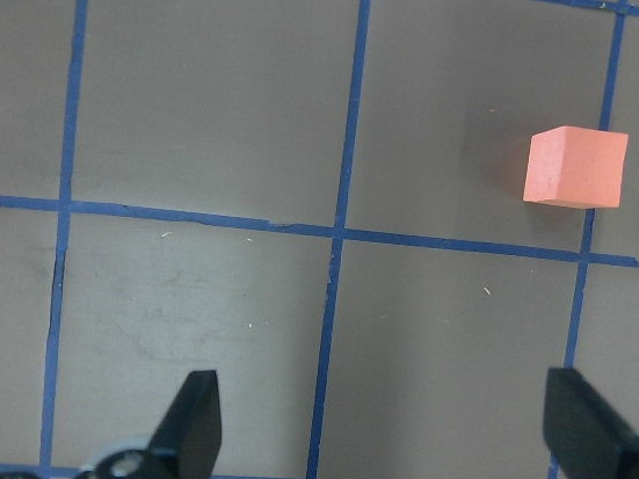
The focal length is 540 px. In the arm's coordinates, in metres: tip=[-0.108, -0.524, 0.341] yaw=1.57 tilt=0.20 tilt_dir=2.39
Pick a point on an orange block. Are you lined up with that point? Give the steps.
Orange block: at (576, 164)
Where the gripper would land: (314, 270)
Offset right in the picture ≈ 0.216 m
Offset up in the picture ≈ 0.089 m
Picture right, in the arm's axes = (cos(yaw), sin(yaw)) = (cos(1.57), sin(1.57)) = (0.001, 1.000)
Picture up, in the arm's axes = (-sin(yaw), cos(yaw)) = (-1.000, 0.001)
Move = offset right × picture right + offset up × picture up = 0.216 × (0.001, 1.000) + 0.089 × (-1.000, 0.001) = (-0.089, 0.216) m
Target = tip + move = (-0.108, -0.524) + (-0.089, 0.216) = (-0.197, -0.308) m
Length of the move = √((-0.089)² + 0.216²) = 0.234 m
Lined up (within 0.02 m)? 0.234 ≥ 0.02, so no
